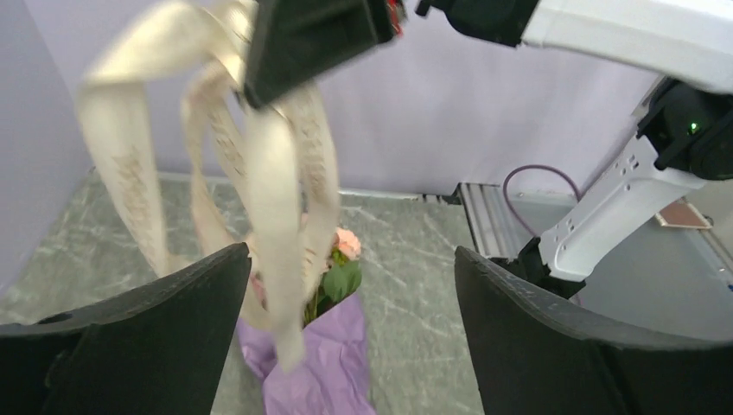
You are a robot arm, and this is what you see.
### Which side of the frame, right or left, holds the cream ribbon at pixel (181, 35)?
left

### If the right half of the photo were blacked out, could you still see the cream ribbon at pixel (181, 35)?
yes

